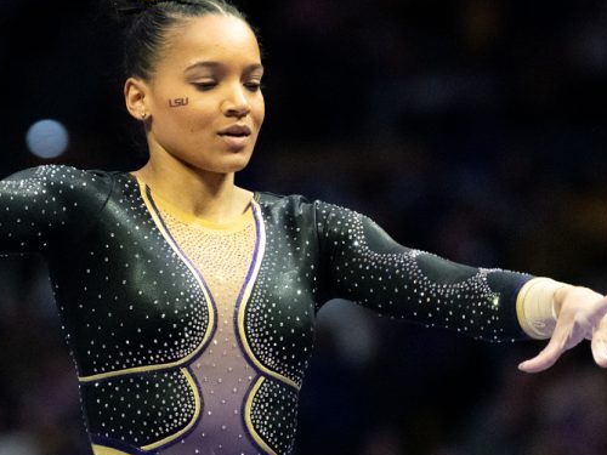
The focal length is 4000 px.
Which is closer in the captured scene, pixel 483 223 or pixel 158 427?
pixel 158 427

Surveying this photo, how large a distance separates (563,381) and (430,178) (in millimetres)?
2941

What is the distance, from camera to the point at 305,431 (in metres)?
22.2

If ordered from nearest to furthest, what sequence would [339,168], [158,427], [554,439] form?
[158,427]
[554,439]
[339,168]

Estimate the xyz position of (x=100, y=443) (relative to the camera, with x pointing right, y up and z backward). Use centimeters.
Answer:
(-45, -47, -875)

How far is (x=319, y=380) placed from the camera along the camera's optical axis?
22235mm

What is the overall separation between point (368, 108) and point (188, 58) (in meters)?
16.0

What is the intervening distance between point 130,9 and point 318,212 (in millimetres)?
646

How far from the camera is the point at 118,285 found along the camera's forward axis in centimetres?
866

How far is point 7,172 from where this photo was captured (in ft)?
86.1

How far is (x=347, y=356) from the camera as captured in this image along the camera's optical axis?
22.2 metres

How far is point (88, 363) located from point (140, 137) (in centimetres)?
87

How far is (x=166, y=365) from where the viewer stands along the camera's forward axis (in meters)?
8.61

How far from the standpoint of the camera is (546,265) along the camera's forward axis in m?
21.6

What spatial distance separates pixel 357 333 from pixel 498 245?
3.18 feet

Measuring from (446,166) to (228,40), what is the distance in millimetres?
14553

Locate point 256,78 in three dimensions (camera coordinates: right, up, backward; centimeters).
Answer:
(-11, 34, -911)

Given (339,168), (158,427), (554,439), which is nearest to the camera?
(158,427)

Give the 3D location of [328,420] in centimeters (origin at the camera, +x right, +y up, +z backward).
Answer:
(14, -107, -2209)

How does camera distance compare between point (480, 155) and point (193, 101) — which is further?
point (480, 155)

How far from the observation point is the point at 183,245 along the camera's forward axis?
882cm

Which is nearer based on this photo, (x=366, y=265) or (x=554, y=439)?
(x=366, y=265)

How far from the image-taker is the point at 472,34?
24950mm
